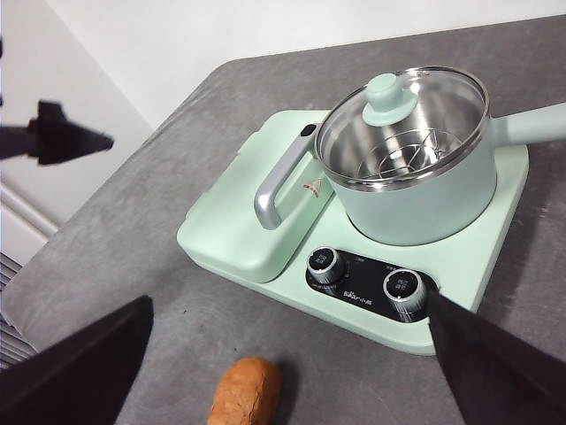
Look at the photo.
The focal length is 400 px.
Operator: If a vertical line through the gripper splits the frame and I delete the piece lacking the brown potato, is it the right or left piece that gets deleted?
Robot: Right.
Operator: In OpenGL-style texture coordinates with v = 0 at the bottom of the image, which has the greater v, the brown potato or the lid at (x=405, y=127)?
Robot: The lid.
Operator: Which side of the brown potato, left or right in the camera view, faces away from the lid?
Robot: Left.
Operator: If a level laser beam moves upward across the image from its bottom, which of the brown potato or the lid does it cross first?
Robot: The brown potato.
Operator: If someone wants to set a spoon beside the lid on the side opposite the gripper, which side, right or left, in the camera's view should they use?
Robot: Right.
